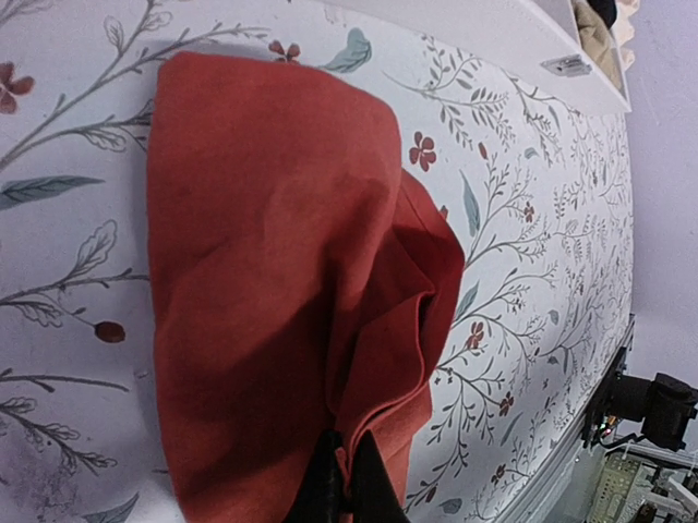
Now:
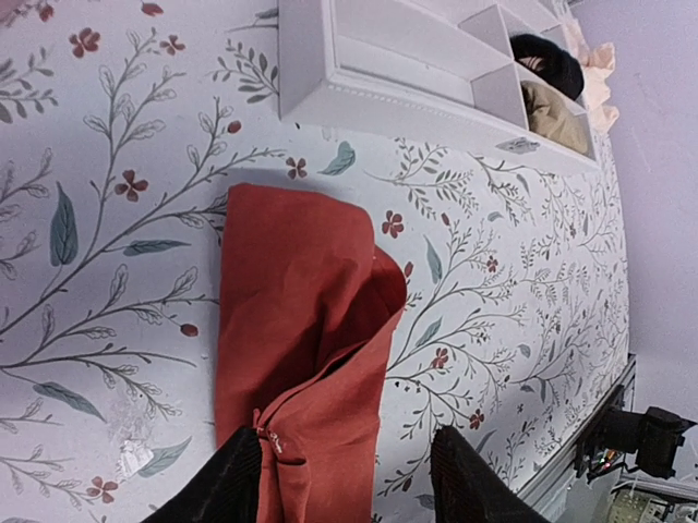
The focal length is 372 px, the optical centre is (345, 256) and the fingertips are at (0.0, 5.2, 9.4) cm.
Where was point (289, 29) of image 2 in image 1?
out of view
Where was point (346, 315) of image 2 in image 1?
[370, 277]
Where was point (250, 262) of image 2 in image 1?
[198, 192]
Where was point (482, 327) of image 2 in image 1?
[518, 292]
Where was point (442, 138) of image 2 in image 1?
[480, 42]
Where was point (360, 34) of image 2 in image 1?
out of view
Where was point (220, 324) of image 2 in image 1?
[154, 312]
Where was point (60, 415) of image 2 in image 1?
out of view
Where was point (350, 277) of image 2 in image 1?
[377, 211]
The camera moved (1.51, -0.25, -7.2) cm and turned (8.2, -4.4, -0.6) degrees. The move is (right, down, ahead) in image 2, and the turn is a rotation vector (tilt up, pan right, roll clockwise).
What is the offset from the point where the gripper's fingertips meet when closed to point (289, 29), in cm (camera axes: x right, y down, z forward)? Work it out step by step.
Match in image 1: out of view, so can't triangulate
Estimated depth ≈ 17.0 cm
Right of the camera ≈ -3.0 cm
Down from the camera ≈ -11.9 cm
From the fingertips = (right, down, depth) - fingertips = (-3.0, -11.9, 17.0) - (0.0, 5.2, 9.4) = (-3.0, -17.1, 7.6) cm
Between the fingers? no
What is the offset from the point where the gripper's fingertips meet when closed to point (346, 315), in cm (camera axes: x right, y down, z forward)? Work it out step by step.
Match in image 1: (370, 277)
Lens distortion: small
Corrected for the turn = (370, 277) rotated by (-8.2, 4.4, 0.6) degrees = (399, 332)
Disparity in x = 399 - 346 = 53 px
Pixels from centre = 399 - 345 = 54 px
Depth = (focal length × move right - pixels from centre × move ahead) / disparity = (372 × 1.51 - 54 × (-7.2)) / 53 = (561.72 - (-388.8)) / 53 = 950.52 / 53 = 17.9 cm
Right of the camera = (x - centre x) × depth / focal length = (346 - 345) × 17.9 / 372 = 0.0 cm
Down from the camera = (y - centre y) × depth / focal length = (315 - 256) × 17.9 / 372 = 2.8 cm
From the fingertips = (right, down, depth) - fingertips = (0.0, 2.8, 17.9) - (0.0, 5.2, 9.4) = (0.0, -2.4, 8.5) cm
Between the fingers? no
